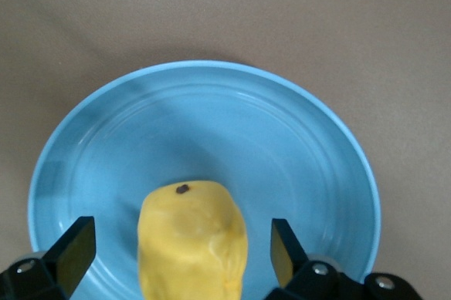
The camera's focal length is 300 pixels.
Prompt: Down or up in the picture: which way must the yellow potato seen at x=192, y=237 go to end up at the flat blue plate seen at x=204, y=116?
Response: up

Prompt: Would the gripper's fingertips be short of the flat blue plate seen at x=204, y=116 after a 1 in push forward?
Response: Nope

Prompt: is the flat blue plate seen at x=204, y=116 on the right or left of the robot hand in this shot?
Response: right

